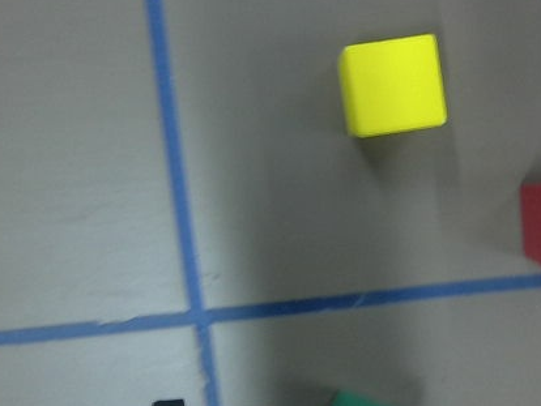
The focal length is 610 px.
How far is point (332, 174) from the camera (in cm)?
38.3
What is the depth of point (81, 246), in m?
0.380
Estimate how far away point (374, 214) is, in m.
0.388
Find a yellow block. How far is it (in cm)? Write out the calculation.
Location: (390, 78)
Endpoints: (385, 41), (398, 130)
Size in pixels = sqrt((398 - 385)^2 + (130 - 41)^2) = 90 px
Actual size: about 4.9 cm
Distance from the camera = focal length * actual size / size in pixels = 610 * 4.9 / 90 = 33.2 cm
